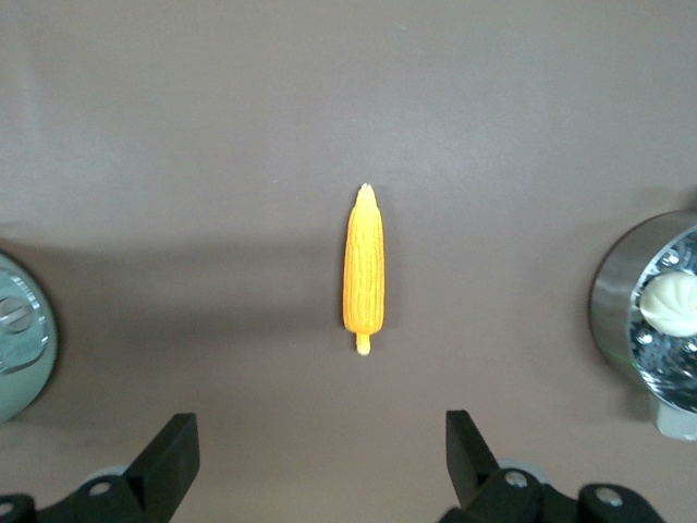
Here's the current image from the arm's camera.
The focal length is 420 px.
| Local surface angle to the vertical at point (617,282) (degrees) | 3 |
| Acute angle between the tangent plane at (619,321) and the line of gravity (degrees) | 6 |
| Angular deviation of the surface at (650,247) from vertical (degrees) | 4 |
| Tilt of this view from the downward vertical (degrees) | 10 |
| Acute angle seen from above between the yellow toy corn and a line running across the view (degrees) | 90 |
